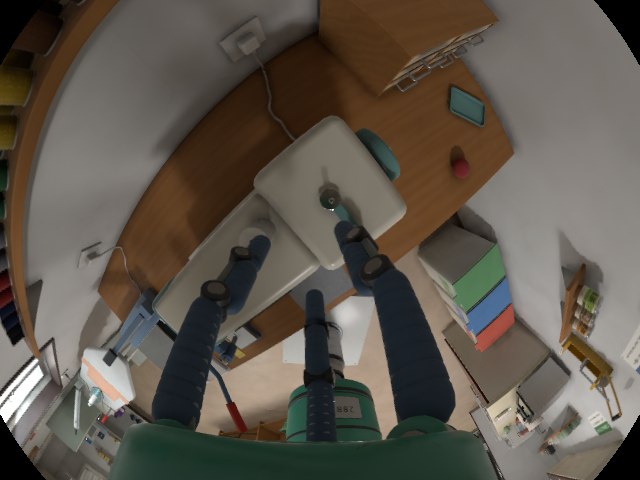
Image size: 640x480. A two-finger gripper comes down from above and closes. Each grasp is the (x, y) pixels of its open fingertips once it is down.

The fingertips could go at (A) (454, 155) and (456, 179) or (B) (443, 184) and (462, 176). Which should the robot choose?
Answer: A

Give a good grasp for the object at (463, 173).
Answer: [[456, 154], [458, 181]]

